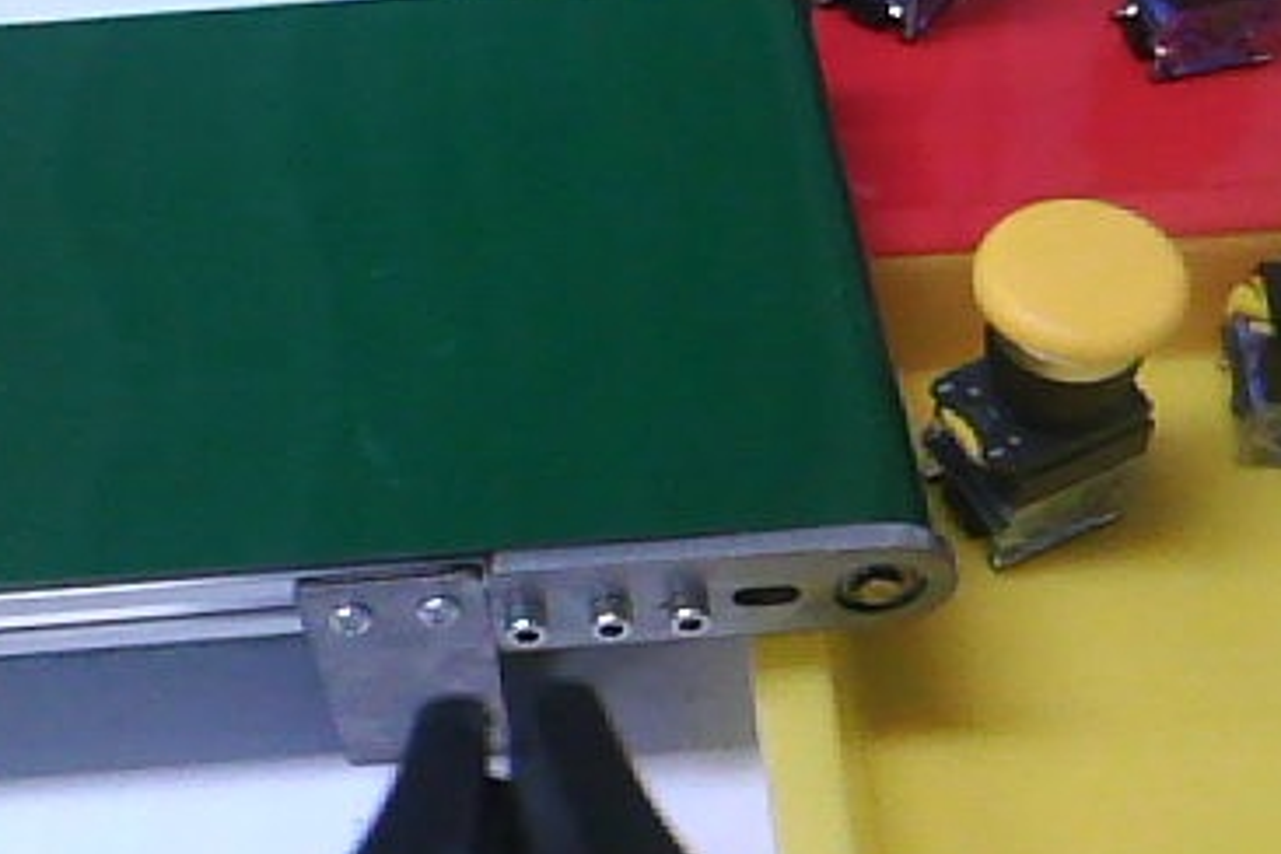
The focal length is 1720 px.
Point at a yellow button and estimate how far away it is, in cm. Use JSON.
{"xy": [1076, 274], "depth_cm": 31.4}
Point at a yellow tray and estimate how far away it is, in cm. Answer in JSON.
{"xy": [1205, 848], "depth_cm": 32.5}
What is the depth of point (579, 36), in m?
0.375
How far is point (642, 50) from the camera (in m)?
0.372
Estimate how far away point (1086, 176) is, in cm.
42.9
